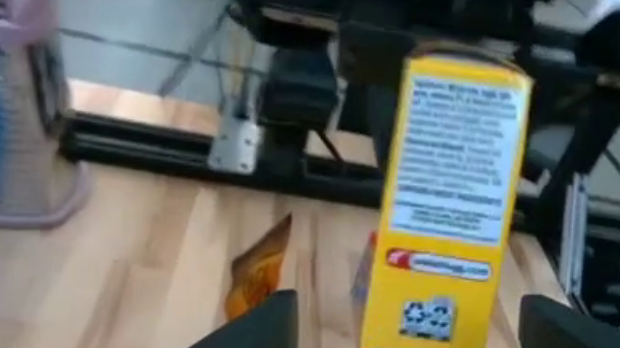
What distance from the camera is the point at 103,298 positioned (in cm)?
46.9

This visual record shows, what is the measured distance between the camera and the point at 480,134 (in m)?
0.163

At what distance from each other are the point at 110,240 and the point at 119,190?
80 millimetres

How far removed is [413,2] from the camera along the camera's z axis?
21.2 cm

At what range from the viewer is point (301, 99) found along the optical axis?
1.843 feet

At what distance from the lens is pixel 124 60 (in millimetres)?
2657

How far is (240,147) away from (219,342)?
0.596m

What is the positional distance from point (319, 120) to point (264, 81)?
72 mm

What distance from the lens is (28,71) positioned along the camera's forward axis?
472 millimetres

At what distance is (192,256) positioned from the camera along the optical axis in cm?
53.1

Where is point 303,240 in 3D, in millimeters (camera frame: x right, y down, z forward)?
(-6, 76, 585)

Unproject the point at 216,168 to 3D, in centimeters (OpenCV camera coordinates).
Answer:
(-10.8, -0.5, 63.0)

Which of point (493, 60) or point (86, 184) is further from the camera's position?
point (86, 184)

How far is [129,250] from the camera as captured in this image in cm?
52.3

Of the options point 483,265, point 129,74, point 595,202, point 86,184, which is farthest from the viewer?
point 129,74

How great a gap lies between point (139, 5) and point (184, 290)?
10.080ft

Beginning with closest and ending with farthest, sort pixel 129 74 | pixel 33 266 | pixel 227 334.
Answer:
pixel 227 334 → pixel 33 266 → pixel 129 74

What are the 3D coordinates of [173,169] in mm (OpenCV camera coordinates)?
(-157, -3, 630)

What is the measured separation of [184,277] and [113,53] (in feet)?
7.921

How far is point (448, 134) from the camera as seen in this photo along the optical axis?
6.52 inches

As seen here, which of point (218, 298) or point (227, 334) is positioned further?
point (218, 298)

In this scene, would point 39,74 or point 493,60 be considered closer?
point 493,60

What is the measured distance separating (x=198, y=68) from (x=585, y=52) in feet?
8.795
